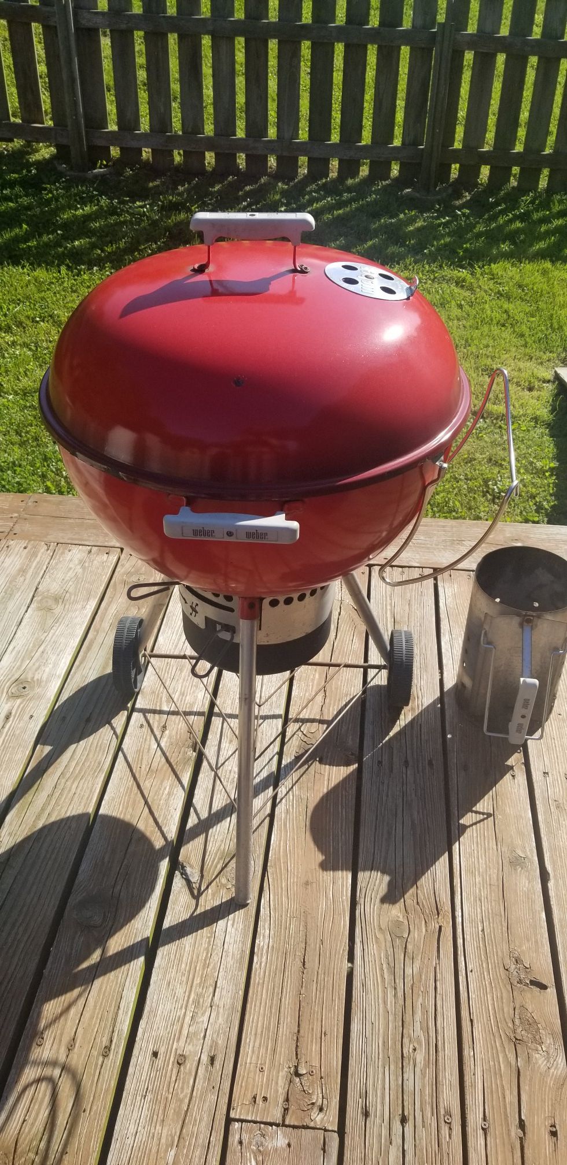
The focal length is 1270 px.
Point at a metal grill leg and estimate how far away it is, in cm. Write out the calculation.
Position in the image: (246, 750)
Edges: (242, 904), (249, 599)
Size in the image = sqrt((249 - 242)^2 + (904 - 599)^2) = 305 px
Physical size ≈ 45.8 cm
Distance = focal length * physical size / size in the image = 1270 * 45.8 / 305 = 190.7 cm
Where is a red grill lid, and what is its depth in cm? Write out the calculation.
Position in the image: (257, 374)
Edges: (50, 371), (463, 374)
Size in the image = sqrt((463 - 50)^2 + (374 - 371)^2) = 413 px
Physical size ≈ 54.3 cm
Distance = focal length * physical size / size in the image = 1270 * 54.3 / 413 = 167.0 cm
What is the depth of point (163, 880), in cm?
212.1
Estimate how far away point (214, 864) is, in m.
2.155
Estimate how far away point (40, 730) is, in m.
2.379
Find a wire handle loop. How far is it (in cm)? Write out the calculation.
Position in the image: (441, 473)
Edges: (408, 585), (507, 373)
Size in the image = sqrt((507 - 408)^2 + (585 - 373)^2) = 234 px
Physical size ≈ 32.8 cm
Distance = focal length * physical size / size in the image = 1270 * 32.8 / 234 = 178.0 cm
